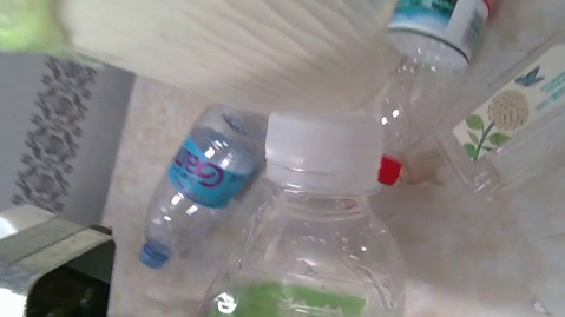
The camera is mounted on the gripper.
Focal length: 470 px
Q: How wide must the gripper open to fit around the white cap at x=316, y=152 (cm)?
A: 2.0
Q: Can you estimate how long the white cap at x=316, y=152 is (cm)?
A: 3.2
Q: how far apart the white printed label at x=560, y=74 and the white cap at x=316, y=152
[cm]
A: 18.5
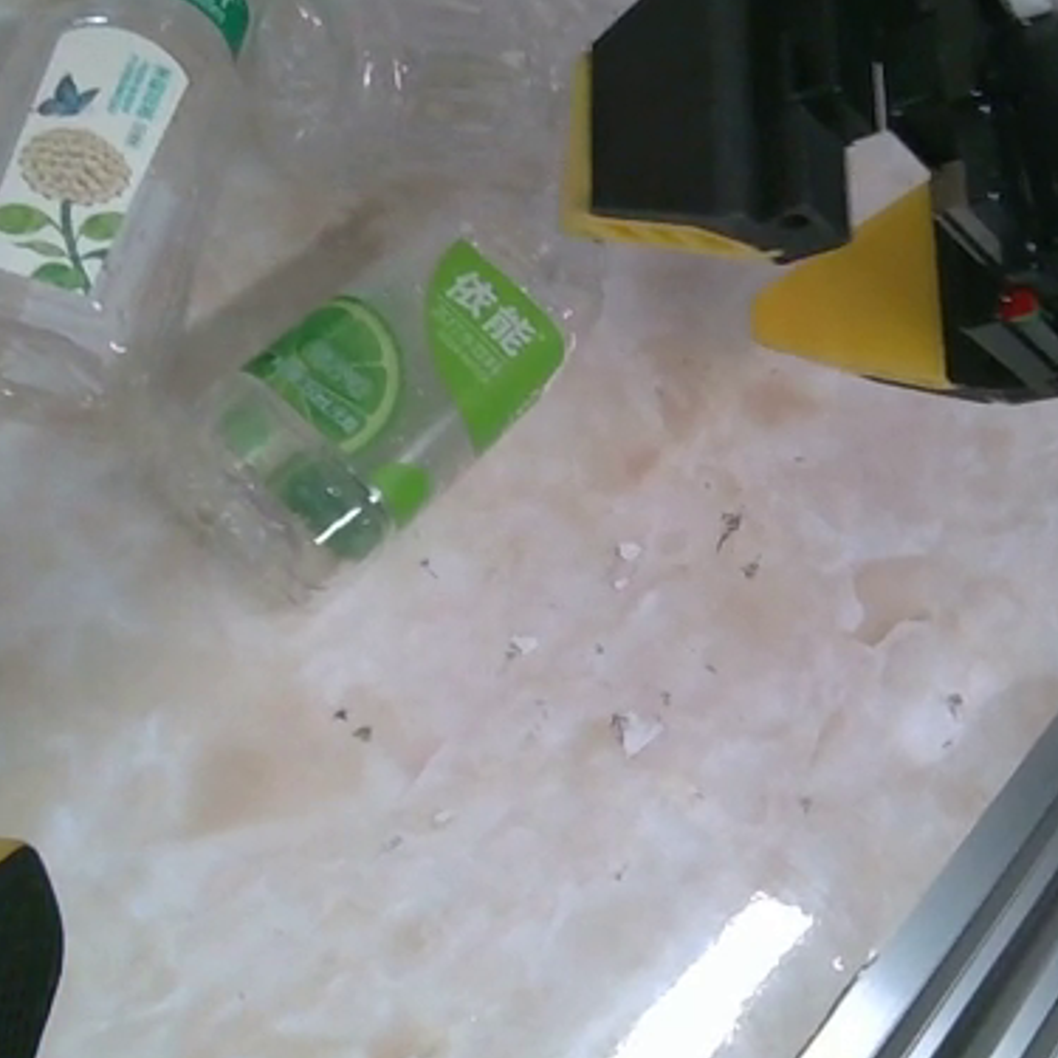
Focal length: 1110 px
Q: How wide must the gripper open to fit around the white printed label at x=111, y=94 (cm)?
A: 2.9
